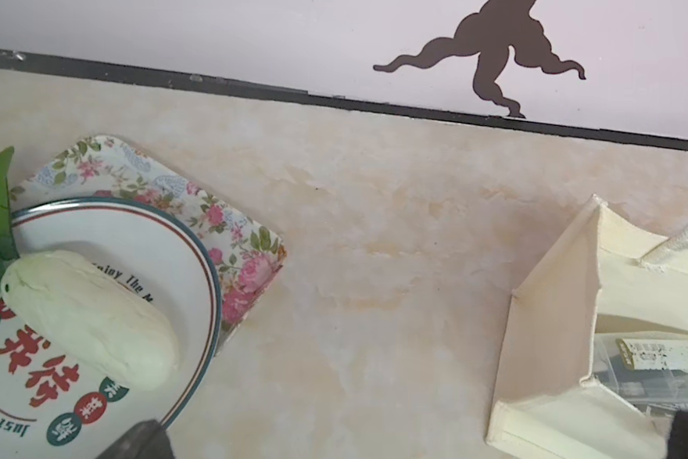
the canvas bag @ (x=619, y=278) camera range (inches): 15
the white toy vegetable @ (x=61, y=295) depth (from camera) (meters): 0.33
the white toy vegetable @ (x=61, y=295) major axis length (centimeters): 12
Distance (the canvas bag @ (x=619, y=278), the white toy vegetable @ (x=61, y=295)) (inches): 15
